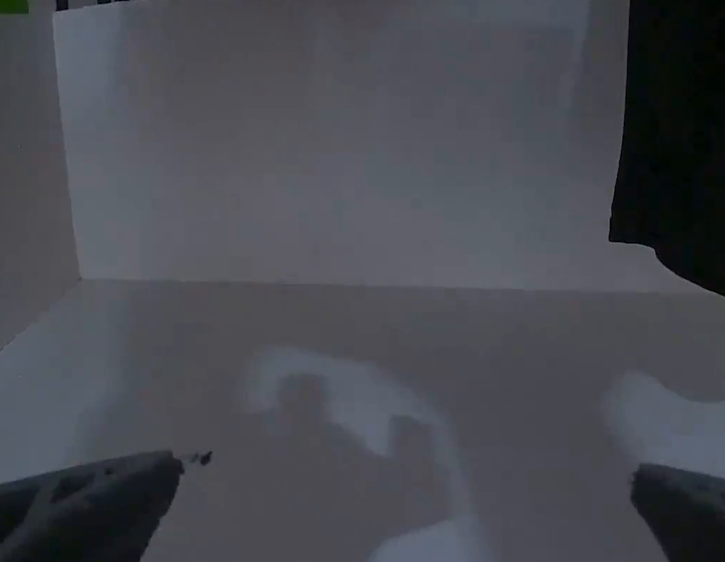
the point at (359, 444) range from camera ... 48.8 cm
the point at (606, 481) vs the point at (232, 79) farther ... the point at (232, 79)
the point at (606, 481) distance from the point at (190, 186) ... 50.4 cm
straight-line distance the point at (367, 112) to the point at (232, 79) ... 13.9 cm
